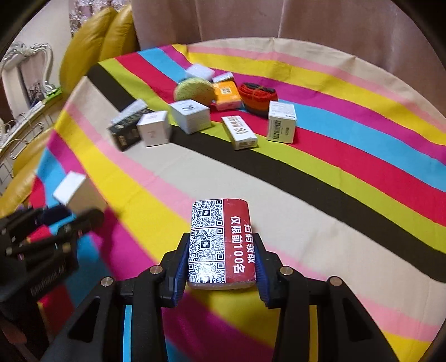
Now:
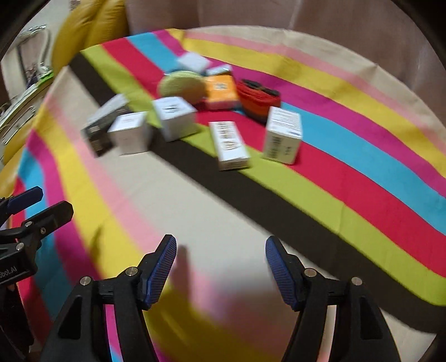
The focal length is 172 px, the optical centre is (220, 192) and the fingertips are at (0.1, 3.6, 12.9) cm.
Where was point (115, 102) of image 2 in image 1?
[137, 106]
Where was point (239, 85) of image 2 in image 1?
[241, 87]
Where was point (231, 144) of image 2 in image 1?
[242, 130]
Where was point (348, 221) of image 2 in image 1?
[347, 181]
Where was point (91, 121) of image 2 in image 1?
[117, 121]
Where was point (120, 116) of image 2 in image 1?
[144, 114]
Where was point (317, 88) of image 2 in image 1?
[307, 84]
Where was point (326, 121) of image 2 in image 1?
[318, 110]
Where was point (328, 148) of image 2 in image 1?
[321, 130]
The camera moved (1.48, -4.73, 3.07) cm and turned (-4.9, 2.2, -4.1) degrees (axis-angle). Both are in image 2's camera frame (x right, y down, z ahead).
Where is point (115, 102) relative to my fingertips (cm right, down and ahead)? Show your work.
Match in image 1: (137, 106)
Lens distortion: too large to triangulate
Depth: about 21.0 cm
Right of the camera: about -16.9 cm
Down from the camera: about -14.3 cm
Offset = (right, down, depth) - fingertips = (-16.9, -14.3, 21.0) - (0.1, 3.6, 12.9) = (-17.0, -17.9, 8.1) cm
Between the fingers? no
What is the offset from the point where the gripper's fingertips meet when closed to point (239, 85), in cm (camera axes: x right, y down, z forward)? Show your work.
Match in image 1: (241, 87)
Lens distortion: too large to triangulate
Depth: about 21.3 cm
Right of the camera: about 2.6 cm
Down from the camera: about -15.4 cm
Offset = (right, down, depth) - fingertips = (2.6, -15.4, 21.3) - (0.1, 3.6, 12.9) = (2.5, -19.0, 8.4) cm
Between the fingers? no
